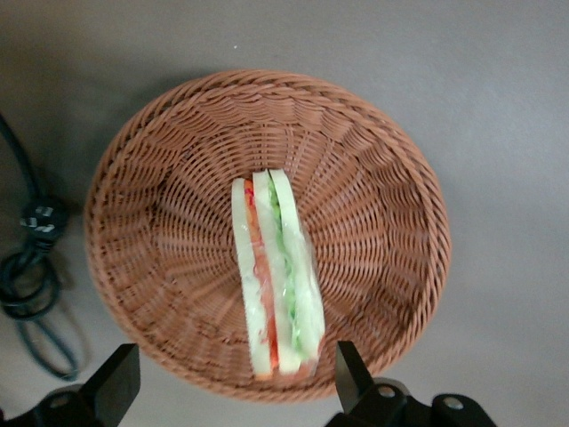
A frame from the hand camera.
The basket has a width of 11.4 in.
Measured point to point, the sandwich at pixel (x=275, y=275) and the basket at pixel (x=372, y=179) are 4.8 in apart.
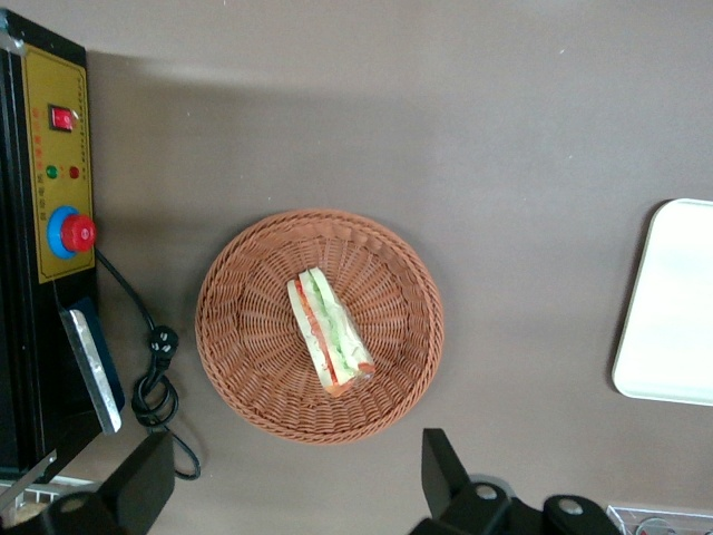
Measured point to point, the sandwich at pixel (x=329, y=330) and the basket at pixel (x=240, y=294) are 5.7 in apart.
